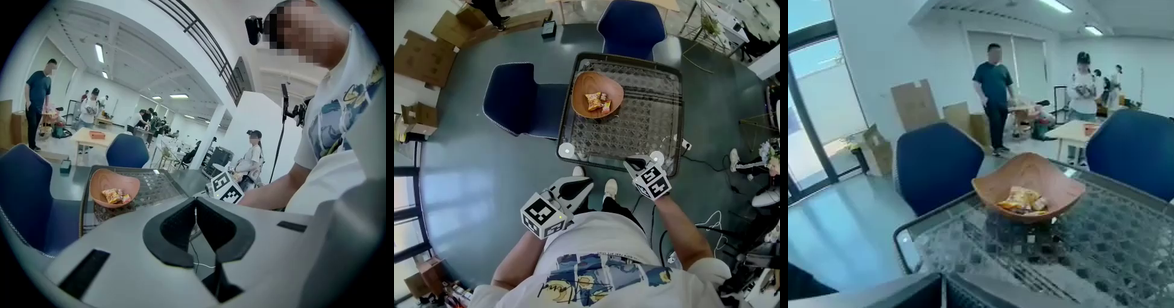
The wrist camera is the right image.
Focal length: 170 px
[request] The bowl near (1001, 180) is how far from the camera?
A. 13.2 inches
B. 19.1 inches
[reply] B
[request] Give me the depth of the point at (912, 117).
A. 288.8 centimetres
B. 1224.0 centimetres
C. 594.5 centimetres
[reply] A
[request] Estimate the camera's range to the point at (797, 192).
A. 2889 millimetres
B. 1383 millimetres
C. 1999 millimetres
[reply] C
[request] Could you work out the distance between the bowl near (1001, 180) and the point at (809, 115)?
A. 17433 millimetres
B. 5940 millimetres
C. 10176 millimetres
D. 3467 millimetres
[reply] D
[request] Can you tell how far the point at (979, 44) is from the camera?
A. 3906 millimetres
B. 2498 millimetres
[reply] A
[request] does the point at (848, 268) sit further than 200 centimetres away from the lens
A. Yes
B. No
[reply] B
